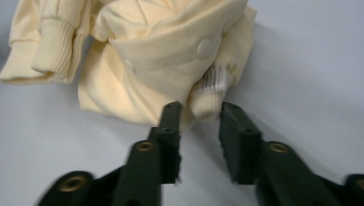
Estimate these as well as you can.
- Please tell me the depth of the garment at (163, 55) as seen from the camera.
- 9 cm
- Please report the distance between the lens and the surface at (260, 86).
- 14 cm
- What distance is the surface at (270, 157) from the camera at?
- 6 cm
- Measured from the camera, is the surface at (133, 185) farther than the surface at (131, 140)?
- no
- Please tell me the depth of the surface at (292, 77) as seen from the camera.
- 14 cm
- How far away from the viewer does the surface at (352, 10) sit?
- 16 cm
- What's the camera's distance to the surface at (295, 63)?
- 15 cm
